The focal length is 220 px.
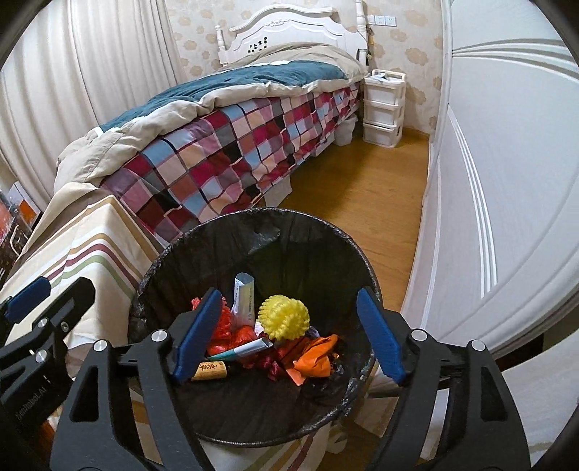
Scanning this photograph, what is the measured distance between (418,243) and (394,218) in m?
0.222

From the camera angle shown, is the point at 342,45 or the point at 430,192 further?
the point at 342,45

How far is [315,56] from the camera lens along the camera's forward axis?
1129 millimetres

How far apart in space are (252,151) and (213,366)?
2.084 feet

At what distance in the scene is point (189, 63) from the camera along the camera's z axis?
68.74 inches

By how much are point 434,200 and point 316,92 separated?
71.8 centimetres

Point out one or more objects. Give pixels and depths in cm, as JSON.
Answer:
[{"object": "checked bed", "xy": [232, 145], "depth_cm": 61.4}]

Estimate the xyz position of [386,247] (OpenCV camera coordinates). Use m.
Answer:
(0.417, 0.061, 0.903)

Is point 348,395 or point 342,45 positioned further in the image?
point 342,45

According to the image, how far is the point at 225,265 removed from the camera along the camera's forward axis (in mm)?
292

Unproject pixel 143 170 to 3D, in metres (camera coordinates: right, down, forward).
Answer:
(-0.330, -0.142, 0.407)

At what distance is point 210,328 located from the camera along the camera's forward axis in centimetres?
8.8

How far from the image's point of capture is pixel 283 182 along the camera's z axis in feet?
3.676

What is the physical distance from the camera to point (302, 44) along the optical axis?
127.5 cm

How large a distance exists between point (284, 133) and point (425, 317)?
30.47 inches

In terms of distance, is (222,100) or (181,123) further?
(222,100)

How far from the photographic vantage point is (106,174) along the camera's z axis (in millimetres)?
342

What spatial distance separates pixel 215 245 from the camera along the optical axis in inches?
11.39
